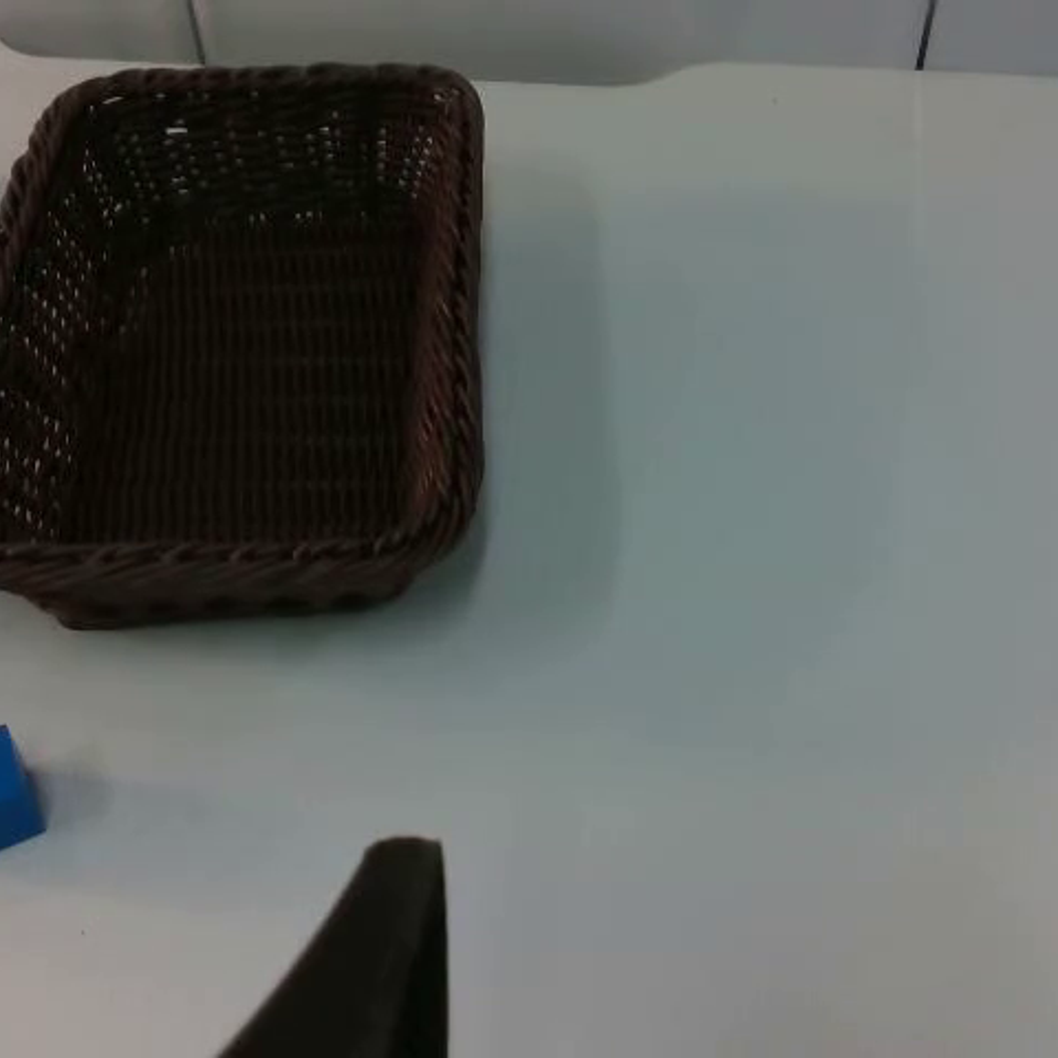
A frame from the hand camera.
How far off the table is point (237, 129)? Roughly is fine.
Around 52mm
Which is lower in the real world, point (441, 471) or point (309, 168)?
Point (309, 168)
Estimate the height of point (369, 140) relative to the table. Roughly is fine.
Around 45mm
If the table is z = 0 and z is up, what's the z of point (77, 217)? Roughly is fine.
Around 46mm
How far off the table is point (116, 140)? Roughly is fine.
Around 55mm
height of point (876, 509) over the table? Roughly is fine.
Around 0mm
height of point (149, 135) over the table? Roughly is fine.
Around 53mm
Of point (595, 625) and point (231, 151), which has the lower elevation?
Point (595, 625)
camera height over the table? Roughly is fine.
Around 383mm
